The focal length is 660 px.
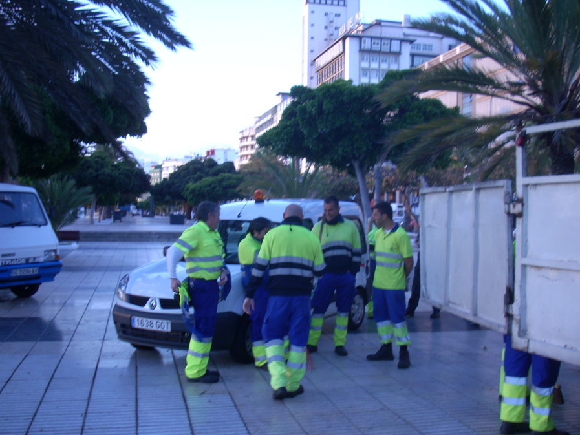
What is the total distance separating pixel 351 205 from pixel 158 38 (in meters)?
3.58

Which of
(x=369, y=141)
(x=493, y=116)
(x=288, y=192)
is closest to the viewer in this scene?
(x=493, y=116)

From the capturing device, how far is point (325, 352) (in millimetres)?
8160

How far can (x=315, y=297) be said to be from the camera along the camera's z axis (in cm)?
774

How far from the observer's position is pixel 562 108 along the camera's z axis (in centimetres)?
896

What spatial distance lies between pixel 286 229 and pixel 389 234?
1.66m

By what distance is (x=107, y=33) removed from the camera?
9171 mm

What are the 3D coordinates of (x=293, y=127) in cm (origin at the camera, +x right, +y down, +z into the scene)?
(10, -288, 2102)

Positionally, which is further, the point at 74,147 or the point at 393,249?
the point at 74,147

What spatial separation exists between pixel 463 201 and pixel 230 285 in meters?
2.69

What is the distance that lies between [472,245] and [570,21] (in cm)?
479

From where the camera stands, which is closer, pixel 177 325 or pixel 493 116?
pixel 177 325

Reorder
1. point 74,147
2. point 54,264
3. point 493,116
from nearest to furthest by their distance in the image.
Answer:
point 493,116 < point 54,264 < point 74,147

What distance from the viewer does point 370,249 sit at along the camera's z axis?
11.0 meters

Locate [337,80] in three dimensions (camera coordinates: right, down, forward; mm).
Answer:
(1557, -4521, 21740)

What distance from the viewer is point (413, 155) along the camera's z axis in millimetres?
10204

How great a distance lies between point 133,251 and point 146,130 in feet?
27.7

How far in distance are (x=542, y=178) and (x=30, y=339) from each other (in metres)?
6.97

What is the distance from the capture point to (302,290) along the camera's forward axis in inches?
245

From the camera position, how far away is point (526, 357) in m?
5.10

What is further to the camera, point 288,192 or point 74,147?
point 288,192

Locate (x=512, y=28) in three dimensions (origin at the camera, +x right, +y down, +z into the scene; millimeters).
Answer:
(3160, -2691, 9342)

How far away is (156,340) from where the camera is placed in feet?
23.5
